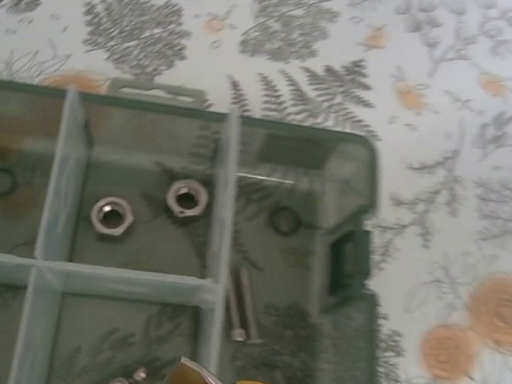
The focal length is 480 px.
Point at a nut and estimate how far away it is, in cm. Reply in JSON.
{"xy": [112, 218], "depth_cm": 23.1}
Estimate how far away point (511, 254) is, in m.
0.257
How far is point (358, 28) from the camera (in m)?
0.288
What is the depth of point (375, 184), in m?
0.203
